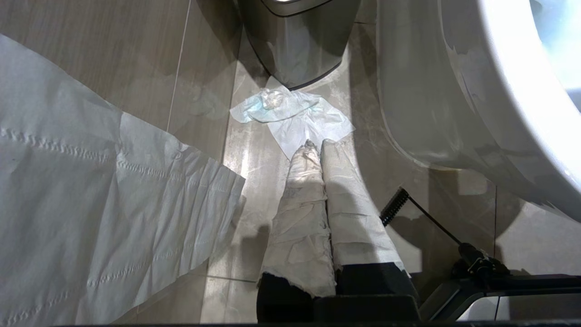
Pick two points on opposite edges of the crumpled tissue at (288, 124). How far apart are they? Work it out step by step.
Actual size ≈ 13.5 cm
Endpoints: (276, 141), (311, 93)
Size in pixels = sqrt((311 - 276)^2 + (141 - 93)^2) = 59 px
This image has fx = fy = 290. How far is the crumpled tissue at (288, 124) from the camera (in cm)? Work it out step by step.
Depth = focal length * actual size / size in pixels = 290 * 13.5 / 59 = 66.4 cm
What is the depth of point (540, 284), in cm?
39.8
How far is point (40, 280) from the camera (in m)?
0.099
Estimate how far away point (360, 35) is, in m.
0.704
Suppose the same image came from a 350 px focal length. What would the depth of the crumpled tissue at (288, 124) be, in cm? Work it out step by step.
Depth = focal length * actual size / size in pixels = 350 * 13.5 / 59 = 80.1 cm
